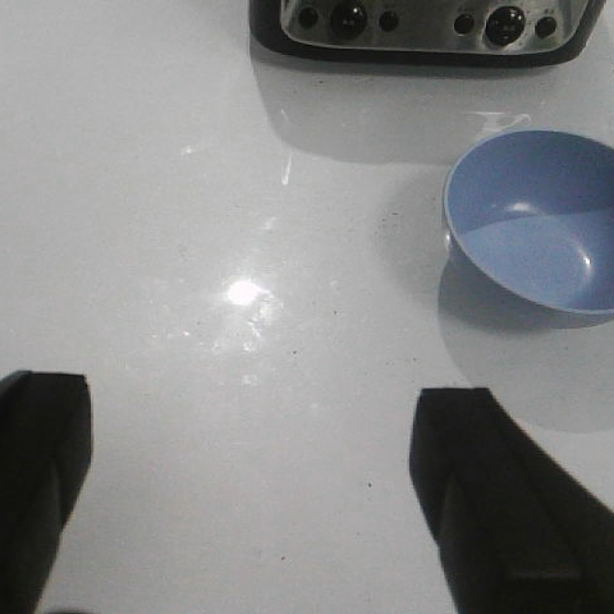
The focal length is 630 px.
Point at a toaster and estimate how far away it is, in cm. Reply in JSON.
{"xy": [479, 32], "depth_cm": 47.1}
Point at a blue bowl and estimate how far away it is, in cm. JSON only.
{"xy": [555, 214], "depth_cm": 42.2}
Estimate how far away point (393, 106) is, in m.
0.49
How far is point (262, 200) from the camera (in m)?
0.44
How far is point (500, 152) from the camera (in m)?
0.40
